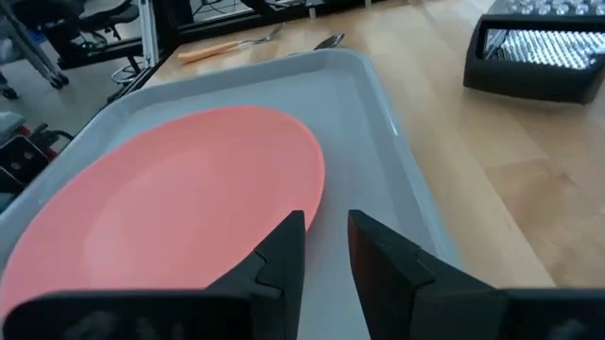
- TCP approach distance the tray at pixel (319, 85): 29.4 centimeters
